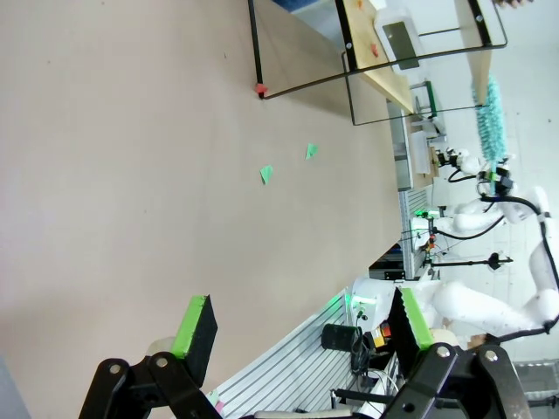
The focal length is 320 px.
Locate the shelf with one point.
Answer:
[383,61]

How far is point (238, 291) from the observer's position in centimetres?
40.3

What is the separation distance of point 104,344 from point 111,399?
0.697ft

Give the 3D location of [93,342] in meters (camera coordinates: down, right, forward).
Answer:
(0.116, -0.169, 0.235)

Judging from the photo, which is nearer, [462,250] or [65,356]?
[65,356]

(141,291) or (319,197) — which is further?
(319,197)

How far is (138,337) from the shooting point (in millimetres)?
276

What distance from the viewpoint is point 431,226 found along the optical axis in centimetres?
211.3

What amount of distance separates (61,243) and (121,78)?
6.78 inches

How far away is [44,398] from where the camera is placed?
0.596 ft

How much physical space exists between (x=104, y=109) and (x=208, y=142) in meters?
0.141

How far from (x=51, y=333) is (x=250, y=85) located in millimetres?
407

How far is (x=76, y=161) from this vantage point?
237 millimetres

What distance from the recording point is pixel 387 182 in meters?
1.020

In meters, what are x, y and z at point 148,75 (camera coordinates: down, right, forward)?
(-0.151, -0.142, 0.301)

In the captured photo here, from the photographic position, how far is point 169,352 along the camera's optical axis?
99 millimetres

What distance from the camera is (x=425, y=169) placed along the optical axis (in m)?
2.270

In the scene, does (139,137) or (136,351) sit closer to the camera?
(136,351)
